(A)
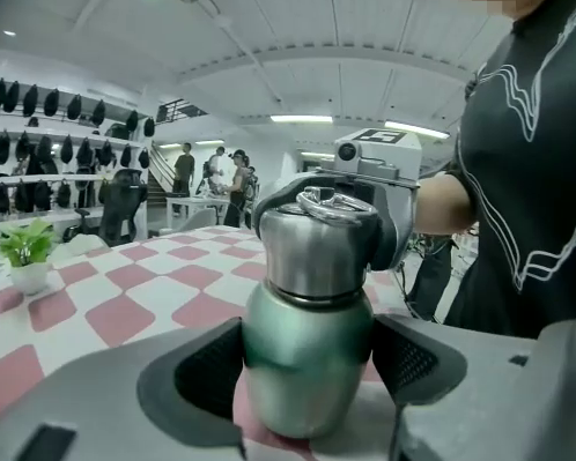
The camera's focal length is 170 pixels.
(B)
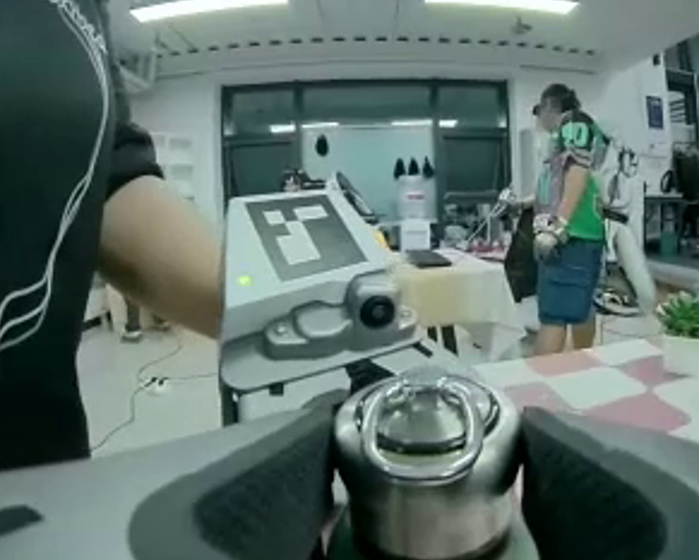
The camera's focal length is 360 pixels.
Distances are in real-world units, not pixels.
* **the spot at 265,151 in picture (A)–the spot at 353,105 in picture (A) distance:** 2.625m
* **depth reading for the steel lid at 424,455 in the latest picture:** 0.078m
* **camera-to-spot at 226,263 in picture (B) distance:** 0.160m
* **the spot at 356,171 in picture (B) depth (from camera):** 4.168m
